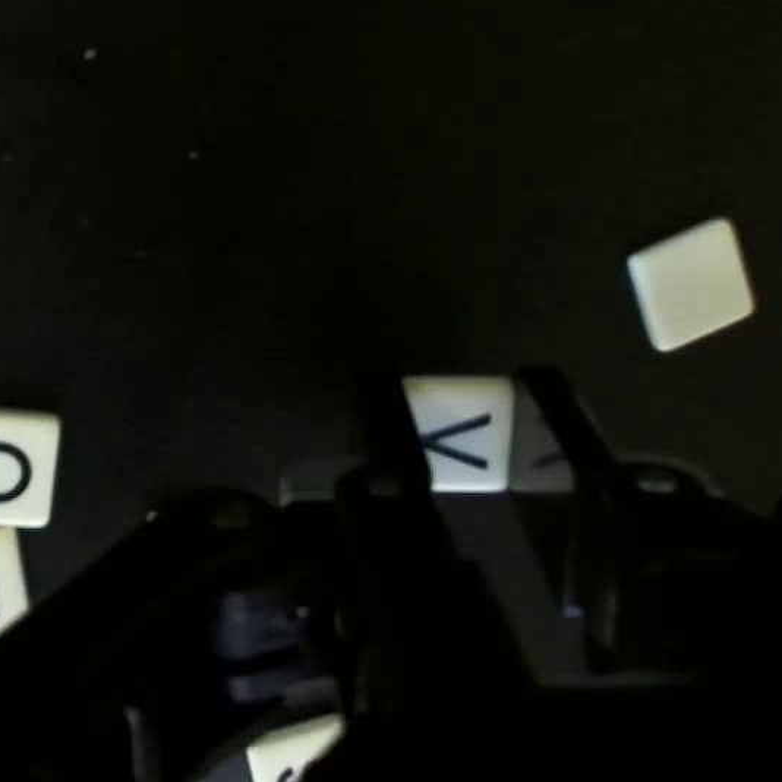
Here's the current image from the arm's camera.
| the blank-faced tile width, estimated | 2.2 centimetres |
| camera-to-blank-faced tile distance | 19.3 centimetres |
